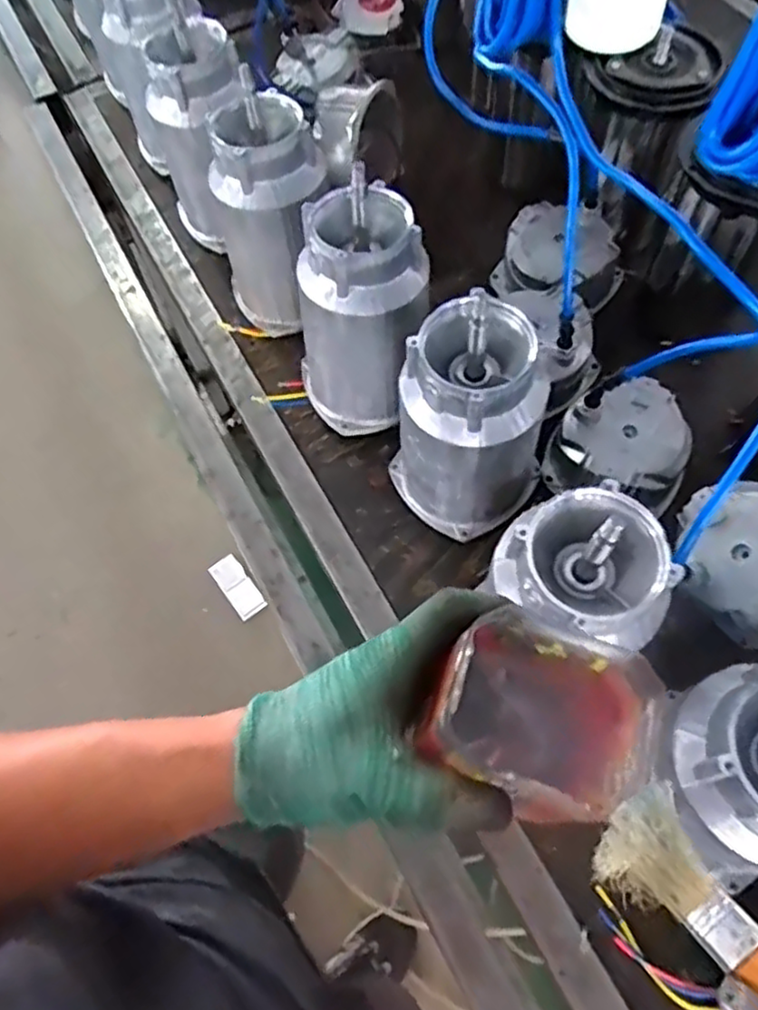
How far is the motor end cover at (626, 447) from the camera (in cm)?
67.4
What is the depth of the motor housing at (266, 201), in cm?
73.9
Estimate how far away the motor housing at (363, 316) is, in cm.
67.5
